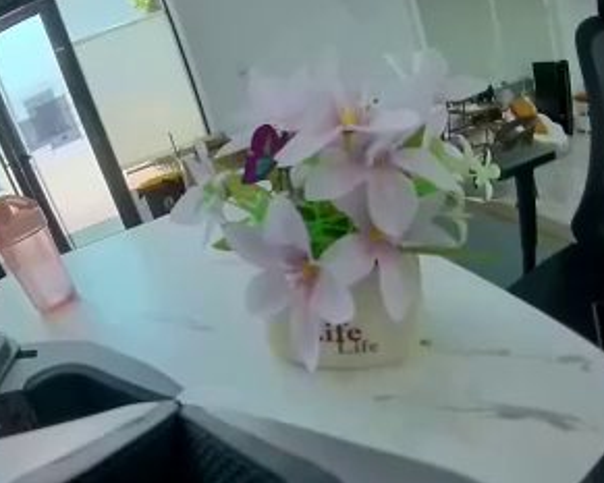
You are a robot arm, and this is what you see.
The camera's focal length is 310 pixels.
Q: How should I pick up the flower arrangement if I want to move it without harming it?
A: Hold it by the pale pot at the base rather than by the petals, and keep it level.
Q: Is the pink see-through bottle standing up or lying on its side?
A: It is standing upright on the table.
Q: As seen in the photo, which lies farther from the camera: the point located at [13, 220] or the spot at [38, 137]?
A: The spot at [38, 137]
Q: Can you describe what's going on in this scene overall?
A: A pot of pale pink flowers with a purple butterfly decoration sits on a white marble-patterned table, with a pink translucent bottle off to the left. Behind it are a black office chair, a glass door and a cluttered area against the far wall. Dark and grey gripper parts show at the bottom of the view.
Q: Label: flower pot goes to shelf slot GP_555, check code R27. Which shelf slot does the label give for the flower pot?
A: The label gives shelf slot GP_555.
